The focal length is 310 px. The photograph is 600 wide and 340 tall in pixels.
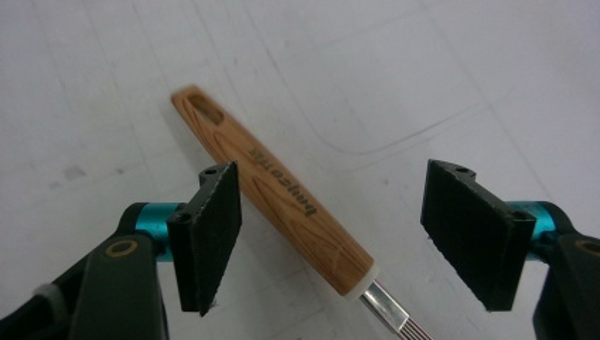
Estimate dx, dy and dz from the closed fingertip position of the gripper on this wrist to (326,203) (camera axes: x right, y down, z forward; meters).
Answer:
(0.004, 0.010, 0.036)

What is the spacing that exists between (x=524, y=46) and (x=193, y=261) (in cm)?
21.7

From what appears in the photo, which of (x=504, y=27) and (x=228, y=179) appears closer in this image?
(x=228, y=179)

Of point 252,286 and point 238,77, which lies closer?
point 252,286

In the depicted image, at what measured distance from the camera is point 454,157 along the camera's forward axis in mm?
160

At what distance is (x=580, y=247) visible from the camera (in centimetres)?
6.2

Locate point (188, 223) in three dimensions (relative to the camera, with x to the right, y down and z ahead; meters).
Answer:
(-0.024, 0.012, 0.067)

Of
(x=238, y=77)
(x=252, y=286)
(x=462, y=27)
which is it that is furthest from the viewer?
(x=462, y=27)

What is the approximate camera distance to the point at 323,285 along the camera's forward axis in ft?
0.454

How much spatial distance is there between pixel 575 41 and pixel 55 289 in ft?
0.890

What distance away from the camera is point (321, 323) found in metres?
0.134

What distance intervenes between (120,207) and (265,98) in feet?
0.282

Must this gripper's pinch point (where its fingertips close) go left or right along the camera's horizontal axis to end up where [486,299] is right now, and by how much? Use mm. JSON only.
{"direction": "right", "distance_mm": 36}

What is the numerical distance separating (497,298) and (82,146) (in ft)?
0.563

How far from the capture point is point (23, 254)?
0.430 ft

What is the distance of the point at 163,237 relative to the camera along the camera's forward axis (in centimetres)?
7.4

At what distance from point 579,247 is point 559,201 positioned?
125 millimetres

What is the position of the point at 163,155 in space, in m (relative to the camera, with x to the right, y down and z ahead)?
(-0.066, -0.007, 0.148)

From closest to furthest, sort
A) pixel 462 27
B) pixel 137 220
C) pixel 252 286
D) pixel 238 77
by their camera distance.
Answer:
pixel 137 220 < pixel 252 286 < pixel 238 77 < pixel 462 27

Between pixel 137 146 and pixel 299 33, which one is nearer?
pixel 137 146

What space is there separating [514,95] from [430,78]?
49 millimetres

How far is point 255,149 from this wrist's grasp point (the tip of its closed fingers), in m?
0.039

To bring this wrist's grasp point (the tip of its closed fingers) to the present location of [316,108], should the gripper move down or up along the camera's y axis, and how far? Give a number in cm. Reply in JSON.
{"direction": "up", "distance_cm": 3.8}

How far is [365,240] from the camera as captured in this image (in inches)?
5.71

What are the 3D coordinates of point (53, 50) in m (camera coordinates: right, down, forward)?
(-0.127, -0.061, 0.157)

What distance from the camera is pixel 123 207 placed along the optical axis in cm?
14.0

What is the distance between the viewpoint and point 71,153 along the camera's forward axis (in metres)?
0.144
